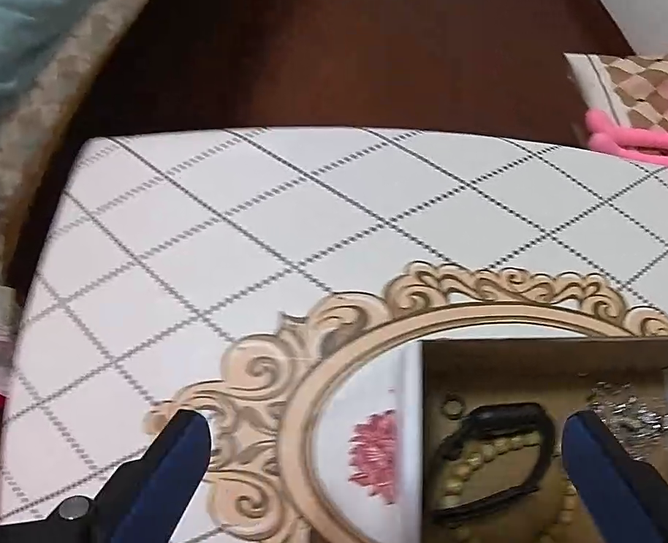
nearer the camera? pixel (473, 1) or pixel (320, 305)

Pixel (320, 305).

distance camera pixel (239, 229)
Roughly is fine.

28 cm.

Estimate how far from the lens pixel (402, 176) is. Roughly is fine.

29 cm.

